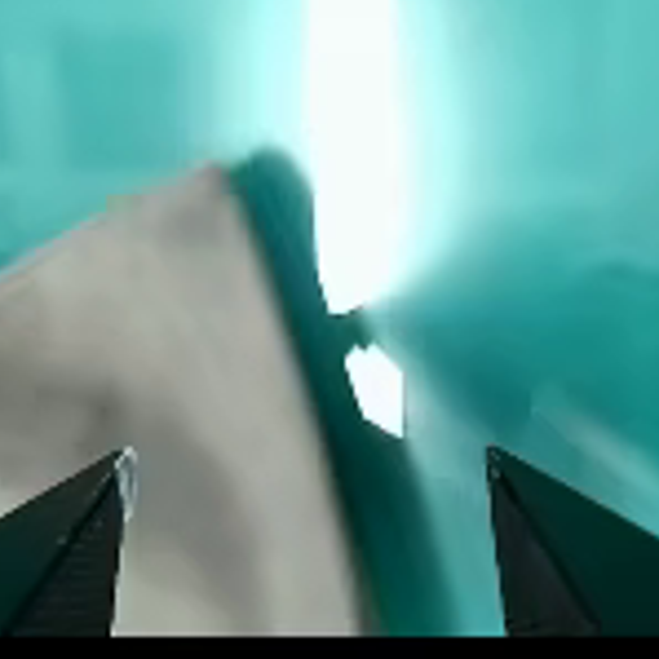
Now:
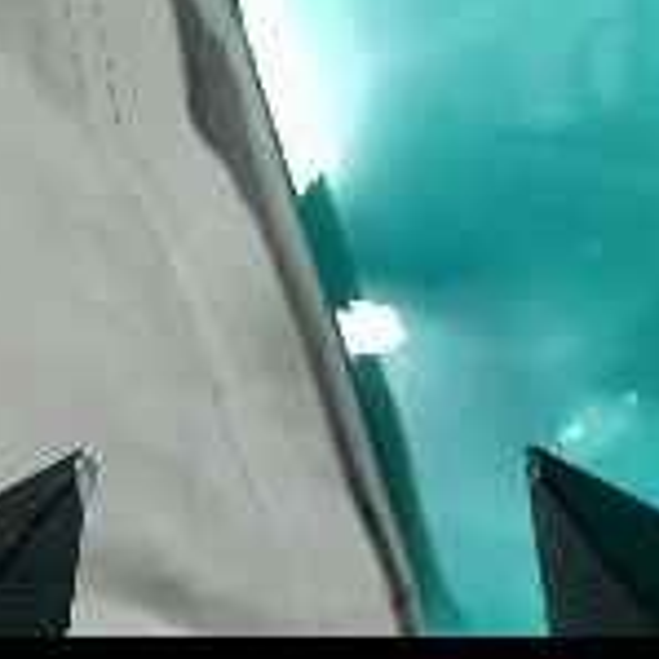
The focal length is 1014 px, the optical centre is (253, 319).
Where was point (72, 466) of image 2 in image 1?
on the gripper
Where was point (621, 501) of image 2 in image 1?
on the gripper
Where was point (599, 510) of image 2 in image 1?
on the gripper
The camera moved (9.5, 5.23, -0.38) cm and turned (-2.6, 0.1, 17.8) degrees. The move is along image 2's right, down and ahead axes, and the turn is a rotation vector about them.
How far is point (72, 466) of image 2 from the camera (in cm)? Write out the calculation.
Same point in image 1: it moves with the camera, so can't triangulate
Depth by eye ≈ 15.7 cm
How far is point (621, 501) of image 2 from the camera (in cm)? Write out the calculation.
Same point in image 1: it moves with the camera, so can't triangulate
Depth by eye ≈ 14.7 cm
